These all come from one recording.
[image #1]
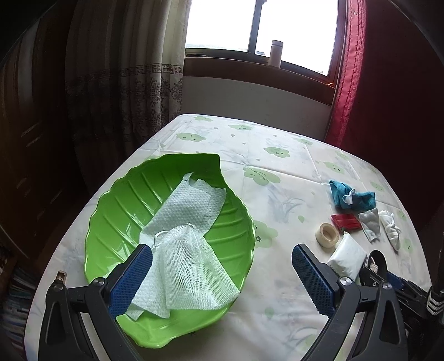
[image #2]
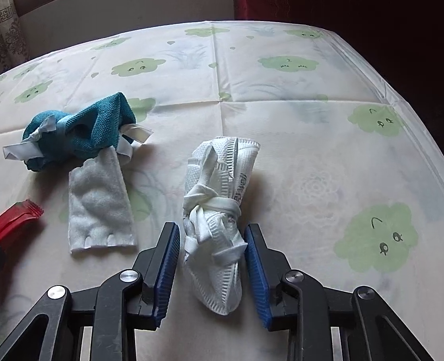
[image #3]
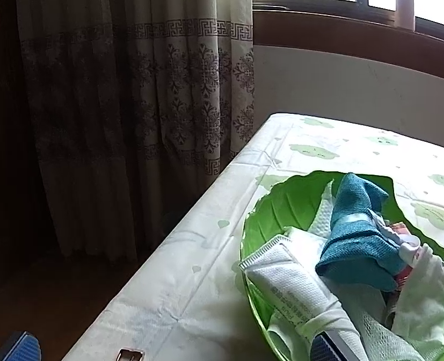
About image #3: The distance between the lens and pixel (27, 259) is 119.2cm.
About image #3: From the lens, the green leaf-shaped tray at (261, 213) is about 25.3cm away.
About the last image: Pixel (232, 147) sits 101.7cm from the camera.
